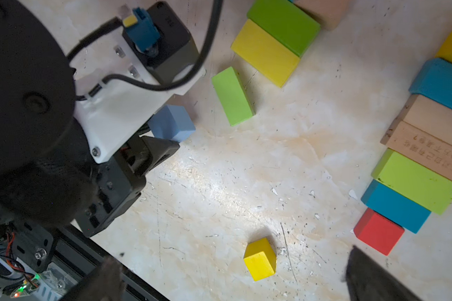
<question>If this photo were rotated a quarter turn counterclockwise, would the light blue cube near (171, 124) end up above or below the yellow brick near (255, 45)?</question>
<answer>below</answer>
<question>If the small yellow cube near (259, 254) were knocked directly away from the light blue cube near (171, 124), would it slide toward the right or left edge of the picture?</question>
<answer>right</answer>
<question>If this image were a map with north pointing up, which of the yellow brick near (255, 45) or the small yellow cube near (259, 254) would lie further north?</question>
<answer>the yellow brick</answer>
